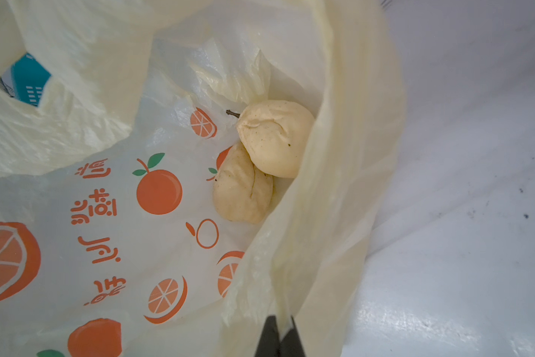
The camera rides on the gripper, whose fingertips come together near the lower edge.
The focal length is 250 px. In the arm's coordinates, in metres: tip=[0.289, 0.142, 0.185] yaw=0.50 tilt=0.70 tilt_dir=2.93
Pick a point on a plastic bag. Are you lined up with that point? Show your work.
Plastic bag: pixel (101, 205)
Going straight down, the gripper lands at: (376, 240)
Gap right in the picture: about -0.210 m
Gap up in the picture: about 0.029 m
Picture right, in the arm's axes = (cos(yaw), sin(yaw)) = (cos(0.50), sin(0.50)) = (0.878, 0.479)
Picture up, in the arm's axes = (-sin(yaw), cos(yaw)) = (-0.479, 0.878)
Move = gap right * picture right + gap up * picture up = -0.210 * (0.878, 0.479) + 0.029 * (-0.479, 0.878) = (-0.198, -0.075) m
New position = tip + move = (0.289, 0.142) + (-0.198, -0.075) = (0.091, 0.067) m
Distance to move = sqrt((-0.198)^2 + (-0.075)^2) = 0.212 m
Lined up (within 0.02 m)? 0.212 >= 0.02, so no
